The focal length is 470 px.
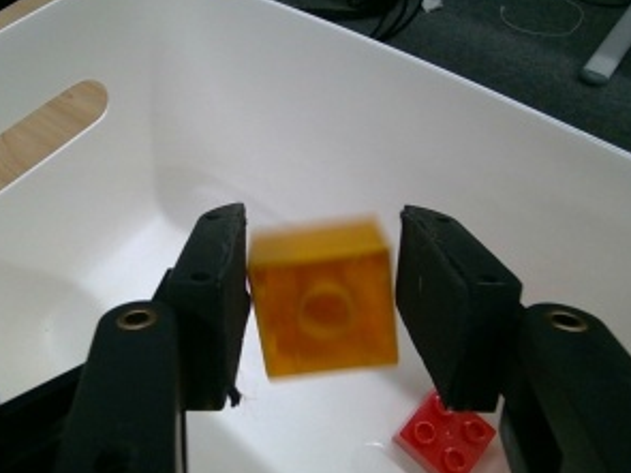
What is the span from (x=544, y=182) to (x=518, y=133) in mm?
20

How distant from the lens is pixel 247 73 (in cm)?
22.1

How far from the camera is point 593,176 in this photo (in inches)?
5.77

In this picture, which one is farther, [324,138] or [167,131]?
[167,131]

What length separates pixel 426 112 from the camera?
0.172 m

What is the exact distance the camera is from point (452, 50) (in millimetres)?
1419

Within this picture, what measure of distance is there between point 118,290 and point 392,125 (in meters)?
0.189

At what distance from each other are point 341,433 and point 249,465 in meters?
0.047

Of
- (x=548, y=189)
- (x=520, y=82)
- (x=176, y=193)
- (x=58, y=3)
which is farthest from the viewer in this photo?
(x=520, y=82)

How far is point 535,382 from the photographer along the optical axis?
0.218ft

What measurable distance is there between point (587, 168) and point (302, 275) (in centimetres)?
10.3

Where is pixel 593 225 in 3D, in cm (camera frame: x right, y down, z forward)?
(9.0, -0.4, 15.7)

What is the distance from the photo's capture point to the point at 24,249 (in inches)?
9.23

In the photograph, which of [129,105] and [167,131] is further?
[167,131]

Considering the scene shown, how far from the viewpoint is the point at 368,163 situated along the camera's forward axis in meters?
0.212

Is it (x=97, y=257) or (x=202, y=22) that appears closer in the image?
(x=202, y=22)

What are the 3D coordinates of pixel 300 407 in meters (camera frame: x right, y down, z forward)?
(-0.008, 0.088, 0.239)

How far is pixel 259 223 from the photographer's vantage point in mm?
293

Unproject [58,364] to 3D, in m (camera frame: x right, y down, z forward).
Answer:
(-0.142, 0.071, 0.249)

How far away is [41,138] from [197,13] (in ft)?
0.714

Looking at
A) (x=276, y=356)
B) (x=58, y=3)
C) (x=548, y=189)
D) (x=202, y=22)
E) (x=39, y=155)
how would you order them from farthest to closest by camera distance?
1. (x=39, y=155)
2. (x=202, y=22)
3. (x=58, y=3)
4. (x=548, y=189)
5. (x=276, y=356)

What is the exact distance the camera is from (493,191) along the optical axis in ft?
0.579

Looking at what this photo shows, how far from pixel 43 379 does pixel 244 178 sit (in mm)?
161
